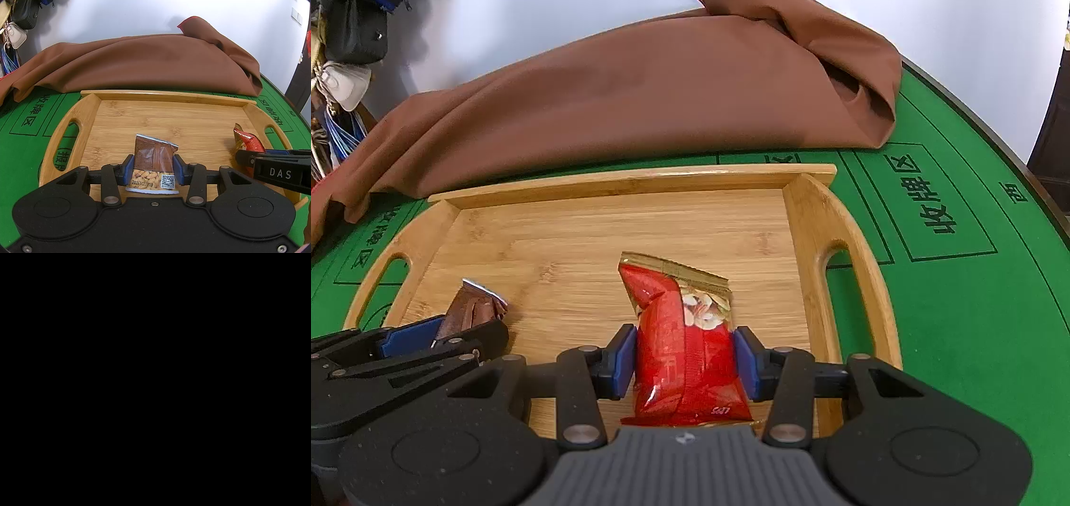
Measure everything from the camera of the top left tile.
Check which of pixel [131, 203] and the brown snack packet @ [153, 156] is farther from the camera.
the brown snack packet @ [153, 156]
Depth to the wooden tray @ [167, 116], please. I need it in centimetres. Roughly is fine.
about 24 cm
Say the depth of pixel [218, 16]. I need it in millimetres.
about 597 mm
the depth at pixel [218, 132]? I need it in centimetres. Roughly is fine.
about 22 cm
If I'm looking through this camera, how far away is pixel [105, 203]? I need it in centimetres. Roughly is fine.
about 6 cm
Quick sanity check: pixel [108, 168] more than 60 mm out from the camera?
yes
